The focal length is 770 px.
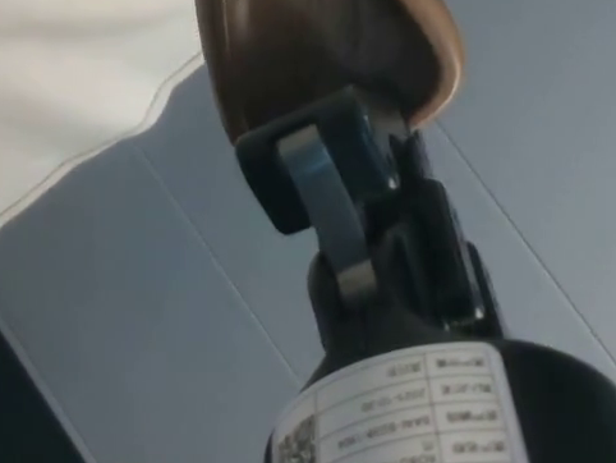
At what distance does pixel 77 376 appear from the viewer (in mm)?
1392

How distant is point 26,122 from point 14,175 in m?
0.08

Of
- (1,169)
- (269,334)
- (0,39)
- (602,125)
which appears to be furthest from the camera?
(269,334)

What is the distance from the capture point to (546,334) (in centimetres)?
108.3

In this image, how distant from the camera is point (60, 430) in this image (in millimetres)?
1441

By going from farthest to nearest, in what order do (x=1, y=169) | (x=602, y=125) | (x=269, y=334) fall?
(x=269, y=334)
(x=602, y=125)
(x=1, y=169)

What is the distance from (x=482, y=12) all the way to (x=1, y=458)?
3.608 ft

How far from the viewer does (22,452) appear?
140.9cm

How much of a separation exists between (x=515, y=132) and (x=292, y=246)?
370 millimetres

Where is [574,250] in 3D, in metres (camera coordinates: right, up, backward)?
(0.354, -0.025, -1.059)

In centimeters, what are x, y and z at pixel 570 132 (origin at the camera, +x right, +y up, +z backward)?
(34.2, 12.9, -104.1)

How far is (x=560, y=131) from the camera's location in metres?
1.04

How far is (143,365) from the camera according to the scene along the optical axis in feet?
4.39

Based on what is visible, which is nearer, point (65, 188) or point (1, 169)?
point (1, 169)

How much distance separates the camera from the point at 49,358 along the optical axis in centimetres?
140.4

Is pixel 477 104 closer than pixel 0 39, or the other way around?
pixel 0 39

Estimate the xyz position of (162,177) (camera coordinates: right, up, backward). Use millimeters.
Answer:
(-237, 89, -1262)

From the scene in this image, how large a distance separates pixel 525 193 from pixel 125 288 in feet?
2.21

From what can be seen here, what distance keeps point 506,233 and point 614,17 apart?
0.30 m

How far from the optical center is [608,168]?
1031mm

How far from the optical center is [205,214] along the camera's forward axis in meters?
1.25

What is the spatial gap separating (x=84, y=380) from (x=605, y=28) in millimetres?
1009

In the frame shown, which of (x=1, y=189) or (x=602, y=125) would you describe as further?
(x=602, y=125)
